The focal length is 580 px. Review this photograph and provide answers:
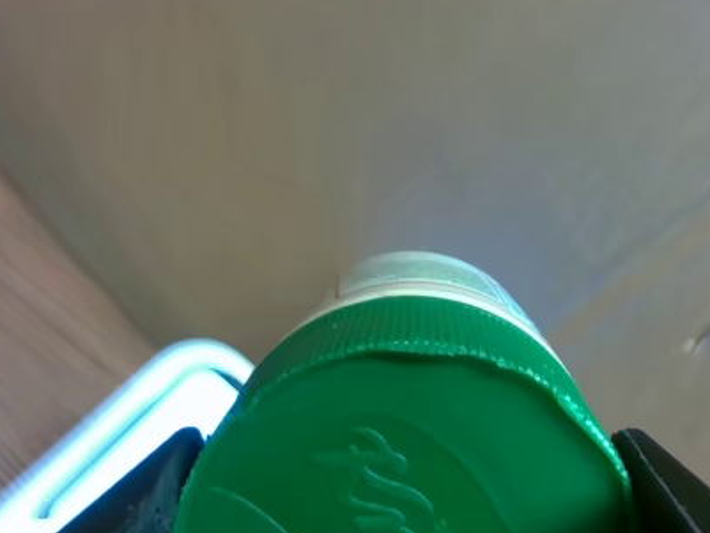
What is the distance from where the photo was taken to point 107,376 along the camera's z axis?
0.31 meters

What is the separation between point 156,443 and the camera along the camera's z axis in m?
0.21

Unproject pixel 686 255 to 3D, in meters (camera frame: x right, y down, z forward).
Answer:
(0.124, -0.004, 0.201)

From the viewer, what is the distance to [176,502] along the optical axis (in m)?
0.08

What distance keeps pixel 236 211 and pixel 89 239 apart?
0.11 m

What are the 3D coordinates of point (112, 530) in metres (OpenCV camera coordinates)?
(-0.026, 0.029, 0.067)

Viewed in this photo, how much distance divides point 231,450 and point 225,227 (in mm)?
231

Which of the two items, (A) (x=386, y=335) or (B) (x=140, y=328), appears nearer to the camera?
(A) (x=386, y=335)

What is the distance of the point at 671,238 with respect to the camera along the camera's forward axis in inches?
7.93

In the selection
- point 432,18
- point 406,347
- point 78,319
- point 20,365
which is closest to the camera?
point 406,347

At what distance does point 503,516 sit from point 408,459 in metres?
0.02

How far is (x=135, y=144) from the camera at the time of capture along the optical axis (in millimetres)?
315

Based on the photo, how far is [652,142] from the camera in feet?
0.64

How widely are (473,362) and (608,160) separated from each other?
161 mm

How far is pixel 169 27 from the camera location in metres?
0.28

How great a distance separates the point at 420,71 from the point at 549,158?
0.208ft

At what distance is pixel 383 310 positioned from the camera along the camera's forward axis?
90 millimetres

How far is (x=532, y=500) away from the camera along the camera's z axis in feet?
0.25

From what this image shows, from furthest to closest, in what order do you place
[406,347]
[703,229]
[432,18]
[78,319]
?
[78,319], [432,18], [703,229], [406,347]

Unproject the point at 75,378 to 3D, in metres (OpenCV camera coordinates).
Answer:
(-0.134, 0.054, 0.298)

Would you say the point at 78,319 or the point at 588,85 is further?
the point at 78,319

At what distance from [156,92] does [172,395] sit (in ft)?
0.52
